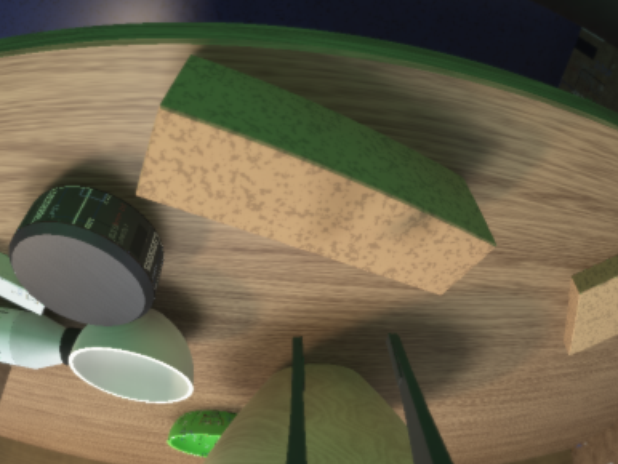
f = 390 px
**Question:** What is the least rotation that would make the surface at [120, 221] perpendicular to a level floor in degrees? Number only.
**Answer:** 0

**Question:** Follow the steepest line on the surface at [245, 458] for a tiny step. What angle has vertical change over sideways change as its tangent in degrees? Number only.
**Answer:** 69

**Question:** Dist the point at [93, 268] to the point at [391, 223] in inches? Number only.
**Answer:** 5.3

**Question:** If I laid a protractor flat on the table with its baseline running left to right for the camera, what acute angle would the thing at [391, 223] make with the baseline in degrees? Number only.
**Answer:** 28

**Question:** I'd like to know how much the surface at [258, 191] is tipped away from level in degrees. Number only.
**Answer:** 0

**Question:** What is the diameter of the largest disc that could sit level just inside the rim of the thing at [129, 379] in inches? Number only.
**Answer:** 3.2

